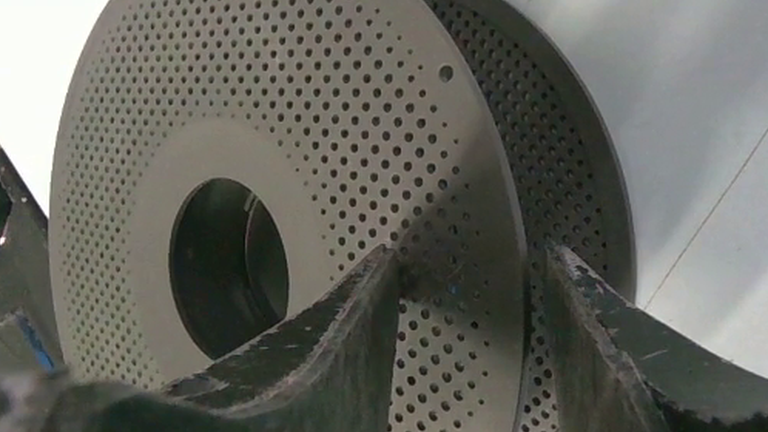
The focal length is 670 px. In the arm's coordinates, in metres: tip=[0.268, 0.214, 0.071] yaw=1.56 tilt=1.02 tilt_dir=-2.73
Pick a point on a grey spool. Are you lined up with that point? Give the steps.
Grey spool: at (273, 77)
Going straight down, the gripper lands at: (470, 258)
Error right in the picture ≈ -0.052 m
Error up in the picture ≈ 0.043 m
Picture right, in the arm's axes = (cos(yaw), sin(yaw)) = (cos(1.56), sin(1.56)) = (0.011, 1.000)
Picture up, in the arm's axes = (-sin(yaw), cos(yaw)) = (-1.000, 0.011)
Move = error right * picture right + error up * picture up = -0.052 * (0.011, 1.000) + 0.043 * (-1.000, 0.011) = (-0.044, -0.052) m
New position = tip + move = (0.268, 0.214) + (-0.044, -0.052) = (0.224, 0.162) m
Length of the move = sqrt((-0.044)^2 + (-0.052)^2) = 0.068 m
Lined up (within 0.02 m)? 0.068 >= 0.02, so no
